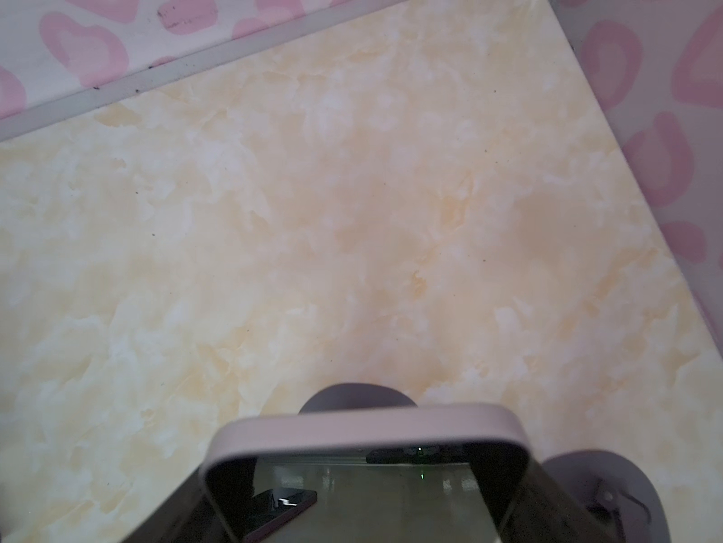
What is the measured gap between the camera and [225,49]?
21.1 cm

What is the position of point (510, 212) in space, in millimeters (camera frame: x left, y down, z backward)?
(-92, -34, -186)

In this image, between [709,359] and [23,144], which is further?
[23,144]

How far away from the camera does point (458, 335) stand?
0.578 feet

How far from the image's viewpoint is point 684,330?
17.6 cm

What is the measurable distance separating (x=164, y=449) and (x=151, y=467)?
11 millimetres

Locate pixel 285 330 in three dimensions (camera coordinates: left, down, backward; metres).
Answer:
(0.044, 0.032, -0.177)

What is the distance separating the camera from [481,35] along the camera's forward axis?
0.203 meters

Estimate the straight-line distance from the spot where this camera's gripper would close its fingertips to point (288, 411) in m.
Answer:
0.091

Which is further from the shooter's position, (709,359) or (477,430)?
(709,359)

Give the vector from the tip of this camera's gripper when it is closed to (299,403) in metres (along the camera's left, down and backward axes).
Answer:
(0.035, 0.019, -0.078)

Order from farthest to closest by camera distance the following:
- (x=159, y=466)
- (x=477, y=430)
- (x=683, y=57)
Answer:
(x=683, y=57), (x=159, y=466), (x=477, y=430)

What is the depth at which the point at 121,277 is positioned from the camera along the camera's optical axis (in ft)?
0.598

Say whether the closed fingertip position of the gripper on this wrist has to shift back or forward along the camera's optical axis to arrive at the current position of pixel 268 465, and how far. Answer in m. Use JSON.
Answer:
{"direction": "back", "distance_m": 0.019}

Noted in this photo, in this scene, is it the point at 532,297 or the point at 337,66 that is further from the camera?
the point at 337,66

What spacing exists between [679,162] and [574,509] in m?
0.269

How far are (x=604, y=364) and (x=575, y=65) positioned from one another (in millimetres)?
180

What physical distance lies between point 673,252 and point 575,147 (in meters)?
0.134

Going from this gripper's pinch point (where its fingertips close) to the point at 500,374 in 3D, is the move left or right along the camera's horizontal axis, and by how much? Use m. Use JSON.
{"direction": "right", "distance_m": 0.079}

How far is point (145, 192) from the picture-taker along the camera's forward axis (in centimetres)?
19.0

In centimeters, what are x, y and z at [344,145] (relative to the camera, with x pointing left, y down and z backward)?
(1.1, -7.5, -19.3)

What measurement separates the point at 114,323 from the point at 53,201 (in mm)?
83

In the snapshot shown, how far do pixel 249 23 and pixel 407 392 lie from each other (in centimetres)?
25.5

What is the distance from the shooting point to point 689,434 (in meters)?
0.168

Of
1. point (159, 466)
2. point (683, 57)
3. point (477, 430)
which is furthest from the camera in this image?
point (683, 57)

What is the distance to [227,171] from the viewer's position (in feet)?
0.627

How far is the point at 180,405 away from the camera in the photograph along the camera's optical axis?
6.78 inches
